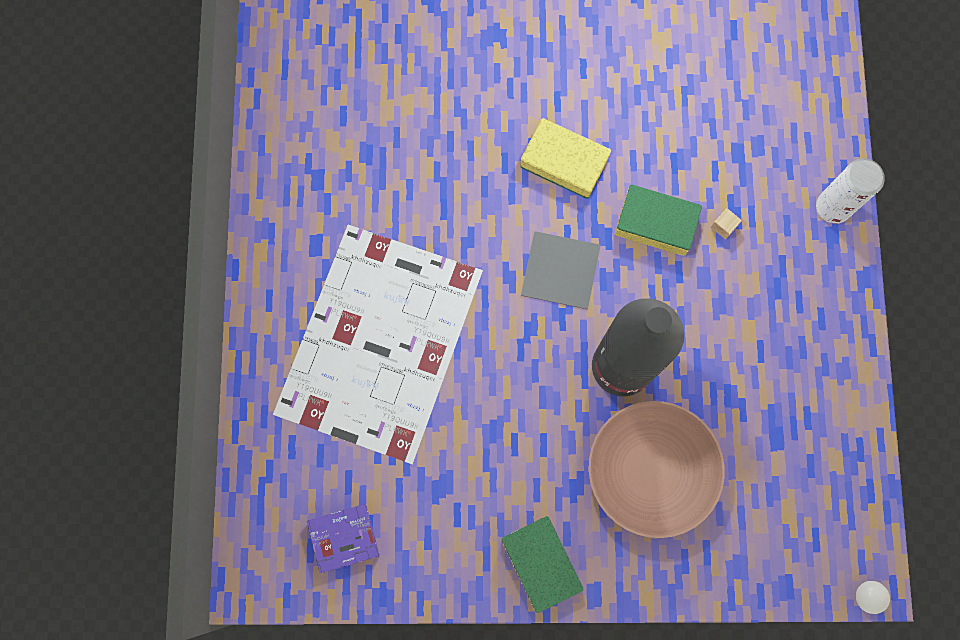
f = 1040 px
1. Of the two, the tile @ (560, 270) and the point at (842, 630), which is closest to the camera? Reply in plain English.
The tile @ (560, 270) is in front.
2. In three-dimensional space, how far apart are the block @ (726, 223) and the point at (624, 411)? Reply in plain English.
Close to 0.32 metres.
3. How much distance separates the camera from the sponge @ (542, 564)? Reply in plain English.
I'd say 1.39 metres.
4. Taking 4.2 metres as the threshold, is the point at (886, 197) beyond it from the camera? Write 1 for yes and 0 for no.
0
